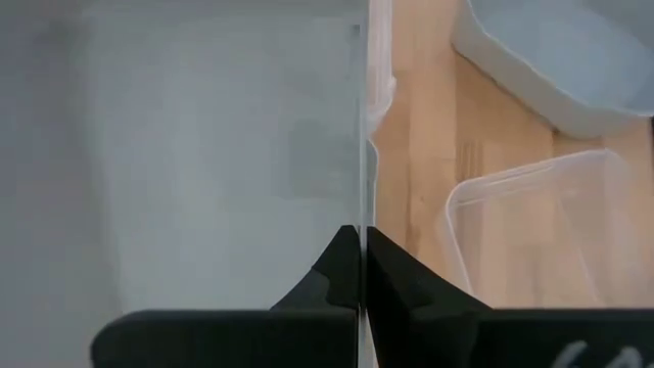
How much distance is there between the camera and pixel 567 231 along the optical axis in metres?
0.31

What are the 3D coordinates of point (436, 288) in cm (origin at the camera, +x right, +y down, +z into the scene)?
(2.1, 2.0, 6.6)

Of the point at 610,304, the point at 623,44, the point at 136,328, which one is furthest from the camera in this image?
the point at 623,44

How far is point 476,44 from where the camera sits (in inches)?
12.50

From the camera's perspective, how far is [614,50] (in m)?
0.33

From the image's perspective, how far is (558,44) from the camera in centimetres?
34.2

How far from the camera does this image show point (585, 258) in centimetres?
30.5

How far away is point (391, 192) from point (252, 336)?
0.31 m

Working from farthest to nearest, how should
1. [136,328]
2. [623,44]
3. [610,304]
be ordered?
[623,44] > [610,304] > [136,328]

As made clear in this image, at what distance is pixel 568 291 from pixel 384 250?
1.013ft

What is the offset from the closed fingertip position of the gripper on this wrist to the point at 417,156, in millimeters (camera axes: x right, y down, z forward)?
(79, -50, 228)

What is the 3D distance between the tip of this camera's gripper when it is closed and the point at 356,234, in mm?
12

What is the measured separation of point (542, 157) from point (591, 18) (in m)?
0.15

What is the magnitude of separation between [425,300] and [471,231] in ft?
0.94

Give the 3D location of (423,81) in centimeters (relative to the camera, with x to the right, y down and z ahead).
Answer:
(10.0, -11.2, 35.0)

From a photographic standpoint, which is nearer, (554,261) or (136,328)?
(136,328)

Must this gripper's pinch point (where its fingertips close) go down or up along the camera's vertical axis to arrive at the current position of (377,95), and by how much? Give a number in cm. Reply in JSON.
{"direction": "up", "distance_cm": 11.5}

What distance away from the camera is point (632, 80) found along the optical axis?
0.33 m

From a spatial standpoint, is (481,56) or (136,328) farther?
(481,56)

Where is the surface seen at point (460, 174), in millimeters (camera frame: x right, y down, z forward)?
(131, -13, 330)

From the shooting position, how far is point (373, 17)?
1.164 ft

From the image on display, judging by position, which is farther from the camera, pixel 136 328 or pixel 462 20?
pixel 462 20

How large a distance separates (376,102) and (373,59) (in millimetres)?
49

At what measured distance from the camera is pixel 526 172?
324mm

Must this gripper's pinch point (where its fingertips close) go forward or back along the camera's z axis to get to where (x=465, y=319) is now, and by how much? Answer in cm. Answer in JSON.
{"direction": "back", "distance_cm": 7.0}

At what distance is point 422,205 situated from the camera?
1.076ft

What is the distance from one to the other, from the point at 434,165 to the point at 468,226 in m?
0.07
